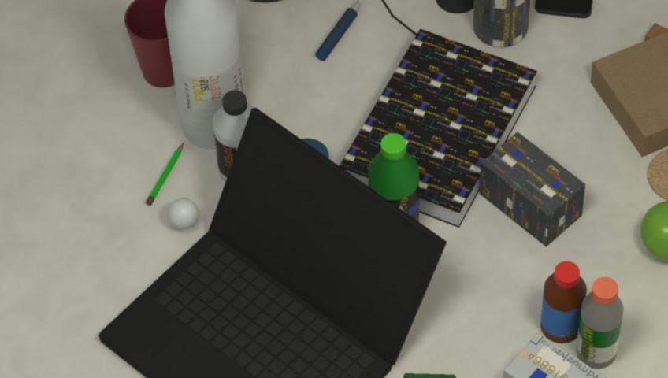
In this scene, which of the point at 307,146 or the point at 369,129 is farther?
the point at 369,129

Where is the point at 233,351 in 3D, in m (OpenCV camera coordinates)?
(-0.122, 0.197, 2.662)

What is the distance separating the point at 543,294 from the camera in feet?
8.623

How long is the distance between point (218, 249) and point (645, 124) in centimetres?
56.5

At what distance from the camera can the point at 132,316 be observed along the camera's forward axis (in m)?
2.695

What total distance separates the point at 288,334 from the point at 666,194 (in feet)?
1.700

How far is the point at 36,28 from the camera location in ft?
9.753

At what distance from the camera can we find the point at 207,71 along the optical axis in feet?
8.903

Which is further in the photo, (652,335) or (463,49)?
(463,49)

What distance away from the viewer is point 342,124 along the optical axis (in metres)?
2.867

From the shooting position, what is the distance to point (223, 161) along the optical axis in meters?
2.781

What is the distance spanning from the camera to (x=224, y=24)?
8.738 ft

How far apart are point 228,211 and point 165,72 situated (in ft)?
0.808

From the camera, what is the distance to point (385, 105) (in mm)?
2841

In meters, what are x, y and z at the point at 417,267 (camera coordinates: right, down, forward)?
(0.099, 0.092, 2.584)

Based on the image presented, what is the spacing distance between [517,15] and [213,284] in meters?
0.545
